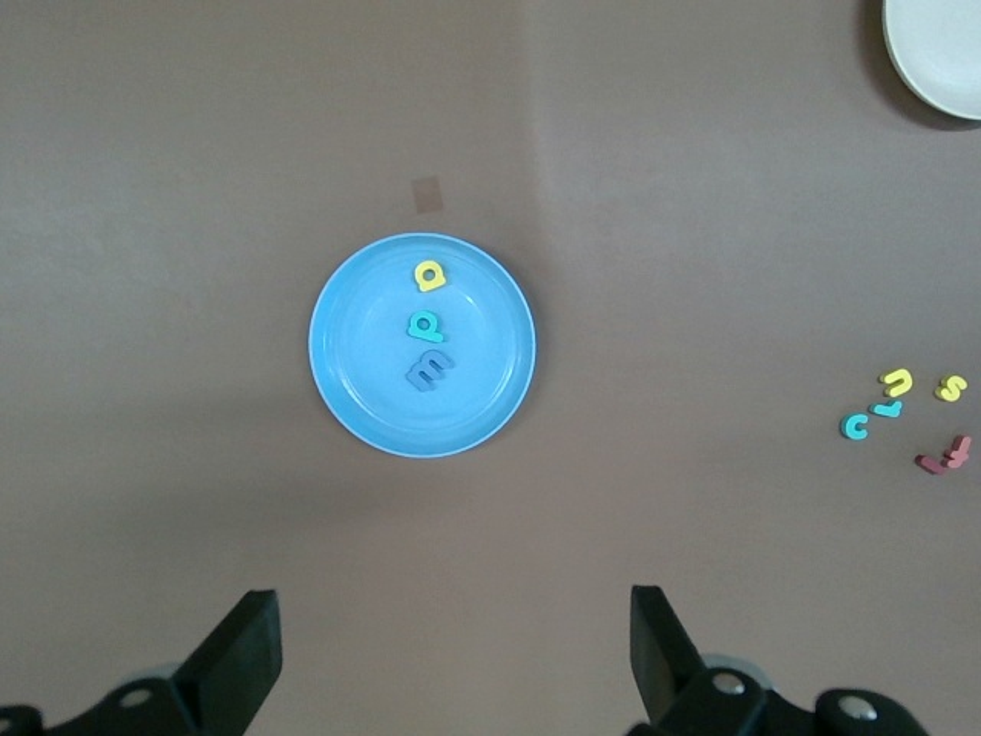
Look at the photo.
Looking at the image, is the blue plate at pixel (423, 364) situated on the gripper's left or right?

That's left.

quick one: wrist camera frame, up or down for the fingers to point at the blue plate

Shift up, then it points at the blue plate.

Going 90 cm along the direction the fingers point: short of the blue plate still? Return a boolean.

False

